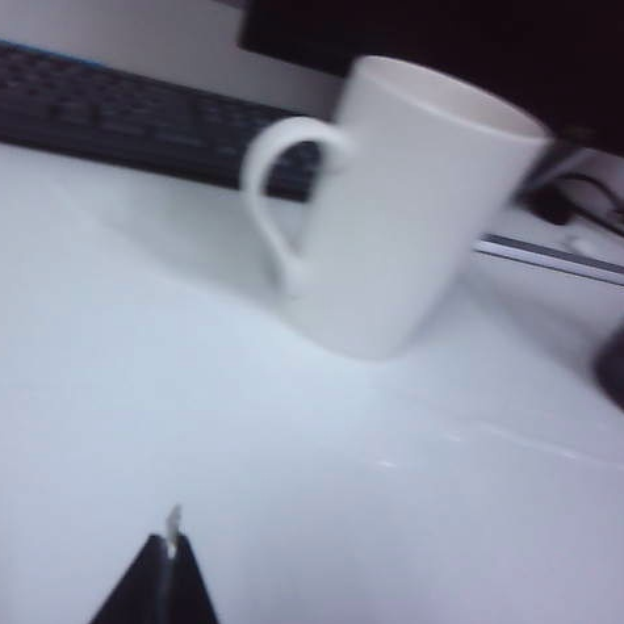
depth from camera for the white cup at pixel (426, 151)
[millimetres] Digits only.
229

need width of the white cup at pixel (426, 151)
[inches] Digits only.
4.1

